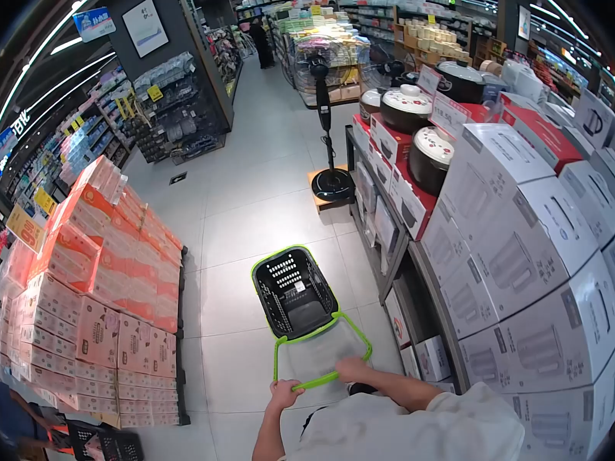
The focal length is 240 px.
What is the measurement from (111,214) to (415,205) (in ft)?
5.620

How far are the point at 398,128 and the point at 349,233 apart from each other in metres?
1.254

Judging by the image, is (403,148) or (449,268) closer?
(449,268)

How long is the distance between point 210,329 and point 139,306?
71.7 centimetres

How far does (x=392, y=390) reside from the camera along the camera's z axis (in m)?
0.436

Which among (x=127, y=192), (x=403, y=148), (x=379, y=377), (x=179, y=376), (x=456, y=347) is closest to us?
(x=379, y=377)

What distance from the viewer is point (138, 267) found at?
1.333 metres

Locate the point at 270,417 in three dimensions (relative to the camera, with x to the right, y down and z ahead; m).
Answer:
(-0.096, 0.475, 0.457)

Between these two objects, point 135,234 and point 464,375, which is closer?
point 464,375

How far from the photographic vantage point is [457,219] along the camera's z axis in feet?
1.734

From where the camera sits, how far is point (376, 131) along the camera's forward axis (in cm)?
89.3

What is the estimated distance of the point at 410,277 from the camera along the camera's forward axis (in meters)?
1.076

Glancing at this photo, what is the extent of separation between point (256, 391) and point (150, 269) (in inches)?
49.95

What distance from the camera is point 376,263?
1621 millimetres

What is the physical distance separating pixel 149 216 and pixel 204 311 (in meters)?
0.946

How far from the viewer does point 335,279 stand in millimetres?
1787

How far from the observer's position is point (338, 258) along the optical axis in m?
1.882

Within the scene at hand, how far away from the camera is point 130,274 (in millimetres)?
1223

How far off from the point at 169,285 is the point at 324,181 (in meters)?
1.687

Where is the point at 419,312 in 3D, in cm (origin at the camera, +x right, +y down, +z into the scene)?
(53.3, 38.4, 98.3)

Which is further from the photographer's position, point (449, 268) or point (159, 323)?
point (159, 323)

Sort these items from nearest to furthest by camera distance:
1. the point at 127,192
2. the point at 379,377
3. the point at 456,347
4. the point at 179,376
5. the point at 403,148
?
the point at 379,377 < the point at 456,347 < the point at 403,148 < the point at 127,192 < the point at 179,376

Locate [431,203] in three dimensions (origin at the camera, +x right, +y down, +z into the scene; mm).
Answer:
(378, -88, 647)
